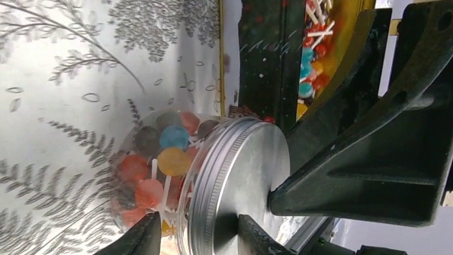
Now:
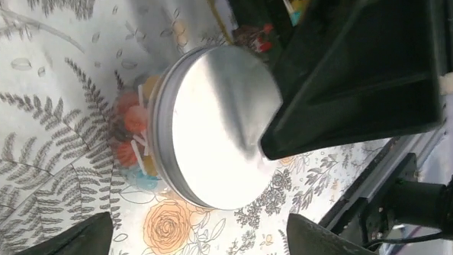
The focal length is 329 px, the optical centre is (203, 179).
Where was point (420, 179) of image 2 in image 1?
[332, 239]
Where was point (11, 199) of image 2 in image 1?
[41, 236]
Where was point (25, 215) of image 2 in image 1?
[49, 254]
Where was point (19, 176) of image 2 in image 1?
[55, 213]
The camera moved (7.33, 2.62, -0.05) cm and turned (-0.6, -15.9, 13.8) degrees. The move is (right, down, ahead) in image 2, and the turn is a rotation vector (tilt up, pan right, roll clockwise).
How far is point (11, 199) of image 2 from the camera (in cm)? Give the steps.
Match in image 1: (41, 236)
Lens distortion: small
Without the rotation = (41, 236) rotated by (0.6, 15.9, -13.8) degrees = (158, 251)
Parallax in x = 158 − 11 = 147 px
Pixels from centre = 158 − 203 = -45 px
Depth = (focal length × move right − pixels from centre × move ahead) ÷ parallax = (329 × 7.33 − (-45) × (-0.05)) ÷ 147 = (2411.57 − 2.25) ÷ 147 = 2409.32 ÷ 147 = 16.4 cm
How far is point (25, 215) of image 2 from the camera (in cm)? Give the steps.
Match in image 1: (49, 254)
Lens distortion: small
Without the rotation = (49, 254) rotated by (0.6, 15.9, -13.8) degrees = (169, 266)
Parallax in x = 169 − 25 = 144 px
Pixels from centre = 169 − 203 = -34 px
Depth = (focal length × move right − pixels from centre × move ahead) ÷ parallax = (329 × 7.33 − (-34) × (-0.05)) ÷ 144 = (2411.57 − 1.7) ÷ 144 = 2409.87 ÷ 144 = 16.7 cm
